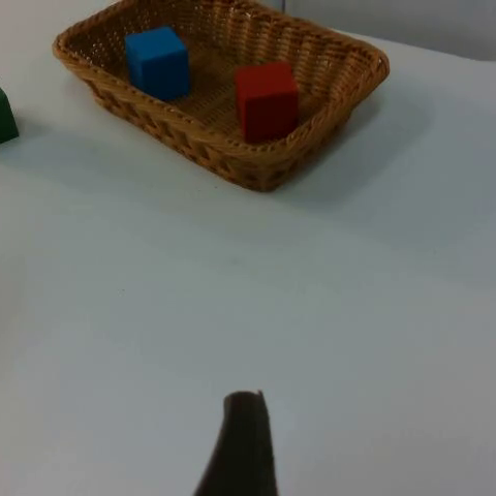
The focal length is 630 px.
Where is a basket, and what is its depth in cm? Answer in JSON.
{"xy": [203, 140], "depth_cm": 52.2}
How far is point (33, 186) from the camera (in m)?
0.59
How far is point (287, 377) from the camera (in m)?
0.44
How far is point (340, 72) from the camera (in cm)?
60.7
